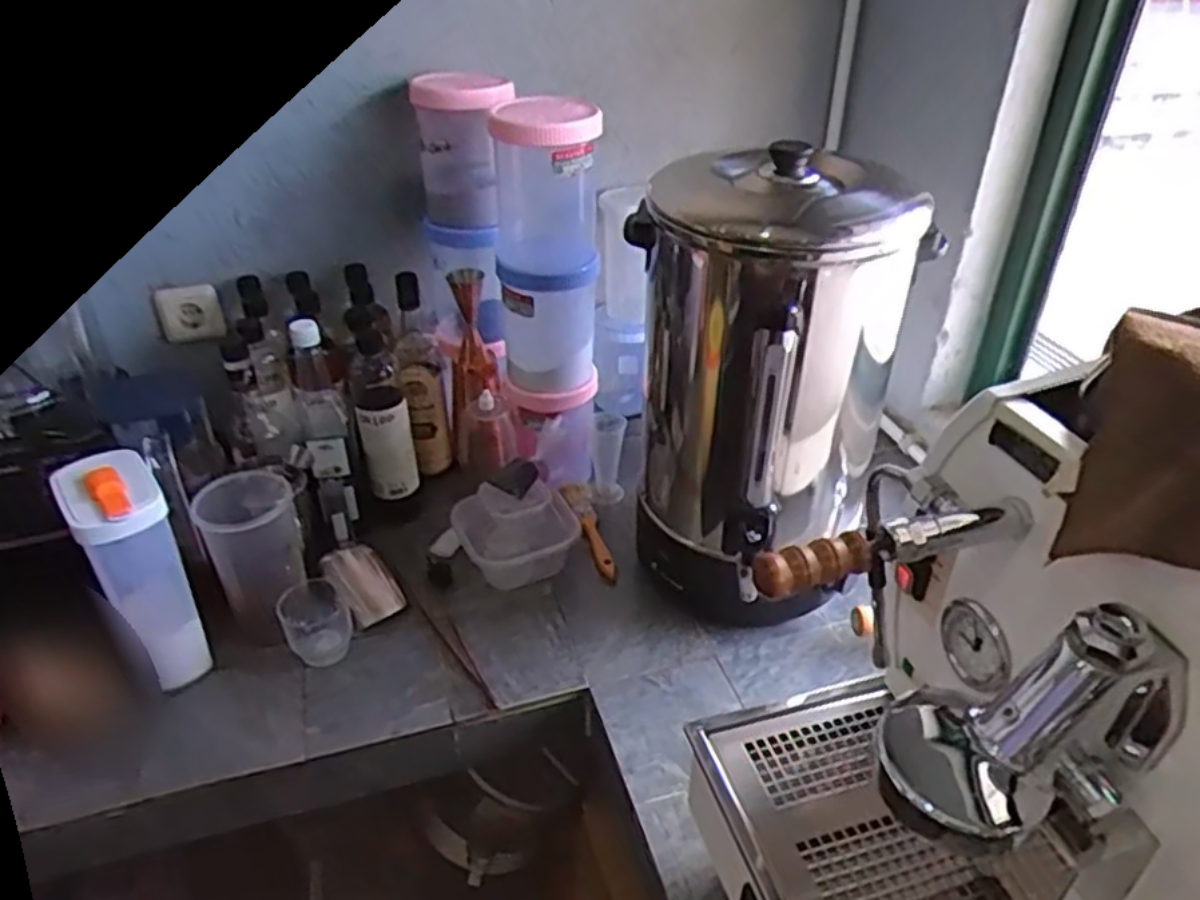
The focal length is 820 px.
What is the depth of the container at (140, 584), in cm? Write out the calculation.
Edges: (89, 456), (197, 680)
Actual size ≈ 25.7 cm
Apparent size = √((197 − 89)² + (680 − 456)²) = 249 px
Depth = focal length × actual size ÷ apparent size = 820 × 25.7 ÷ 249 = 84.6 cm
